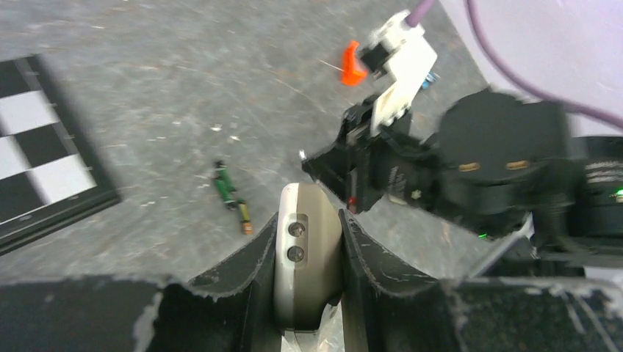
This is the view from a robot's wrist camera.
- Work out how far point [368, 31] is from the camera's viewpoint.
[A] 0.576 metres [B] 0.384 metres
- A
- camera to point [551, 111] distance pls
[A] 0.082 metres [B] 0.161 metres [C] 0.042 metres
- B
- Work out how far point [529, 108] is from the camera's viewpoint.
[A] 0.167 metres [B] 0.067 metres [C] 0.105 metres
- A
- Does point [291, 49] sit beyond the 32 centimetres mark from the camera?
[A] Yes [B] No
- A
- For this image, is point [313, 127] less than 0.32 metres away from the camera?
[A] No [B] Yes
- A
